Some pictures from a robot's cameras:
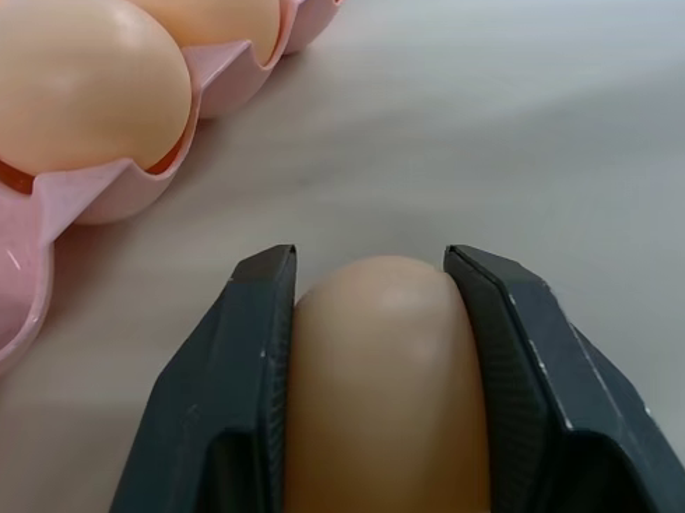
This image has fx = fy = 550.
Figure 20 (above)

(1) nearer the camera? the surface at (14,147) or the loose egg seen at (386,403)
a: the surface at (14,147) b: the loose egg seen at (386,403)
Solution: b: the loose egg seen at (386,403)
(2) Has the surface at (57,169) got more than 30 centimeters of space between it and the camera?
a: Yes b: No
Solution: b: No
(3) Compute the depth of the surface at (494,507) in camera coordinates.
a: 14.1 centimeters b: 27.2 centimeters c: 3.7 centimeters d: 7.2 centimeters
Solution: d: 7.2 centimeters
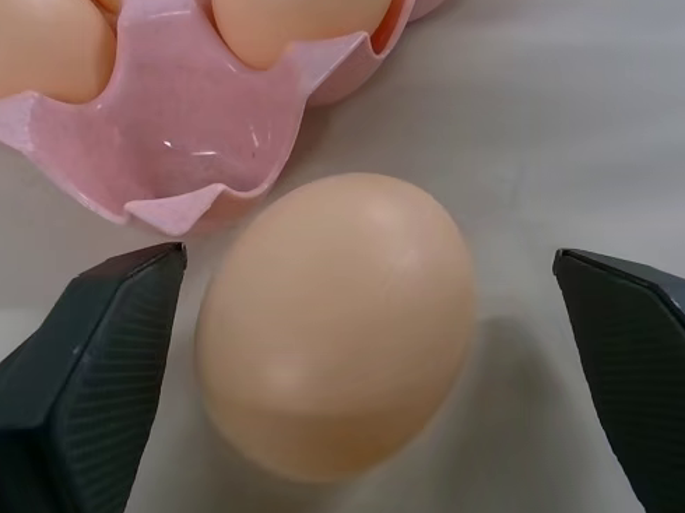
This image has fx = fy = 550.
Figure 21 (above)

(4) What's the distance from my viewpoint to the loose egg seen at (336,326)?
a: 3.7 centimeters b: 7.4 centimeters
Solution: b: 7.4 centimeters
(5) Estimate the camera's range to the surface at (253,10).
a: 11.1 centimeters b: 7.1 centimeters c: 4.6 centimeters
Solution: a: 11.1 centimeters
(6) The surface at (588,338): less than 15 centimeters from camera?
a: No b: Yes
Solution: b: Yes
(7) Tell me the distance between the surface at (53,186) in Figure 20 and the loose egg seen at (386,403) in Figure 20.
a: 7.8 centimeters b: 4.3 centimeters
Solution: a: 7.8 centimeters
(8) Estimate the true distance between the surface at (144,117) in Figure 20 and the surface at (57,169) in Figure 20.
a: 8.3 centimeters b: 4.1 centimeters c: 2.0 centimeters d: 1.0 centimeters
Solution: c: 2.0 centimeters
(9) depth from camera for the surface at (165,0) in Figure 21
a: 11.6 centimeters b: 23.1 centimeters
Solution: a: 11.6 centimeters
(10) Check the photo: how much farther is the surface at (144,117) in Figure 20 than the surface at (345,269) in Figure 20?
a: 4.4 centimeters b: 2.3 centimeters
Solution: b: 2.3 centimeters
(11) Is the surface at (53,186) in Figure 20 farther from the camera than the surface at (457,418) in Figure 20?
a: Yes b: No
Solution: a: Yes
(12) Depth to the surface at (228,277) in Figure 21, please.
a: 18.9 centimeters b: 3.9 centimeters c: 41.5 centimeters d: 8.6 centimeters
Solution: d: 8.6 centimeters
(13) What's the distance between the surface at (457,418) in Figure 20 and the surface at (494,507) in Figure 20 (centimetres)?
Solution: 1.3 centimeters
